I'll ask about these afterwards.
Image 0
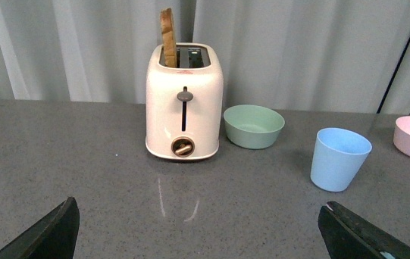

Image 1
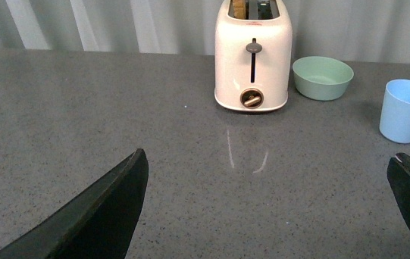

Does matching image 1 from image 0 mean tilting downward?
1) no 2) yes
2) yes
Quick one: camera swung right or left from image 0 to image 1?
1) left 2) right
1) left
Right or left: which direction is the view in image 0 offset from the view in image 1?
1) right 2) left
1) right
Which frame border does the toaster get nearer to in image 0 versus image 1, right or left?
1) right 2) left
2) left
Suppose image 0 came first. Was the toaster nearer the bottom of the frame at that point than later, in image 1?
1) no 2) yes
2) yes
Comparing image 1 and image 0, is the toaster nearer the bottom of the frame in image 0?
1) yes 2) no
1) yes
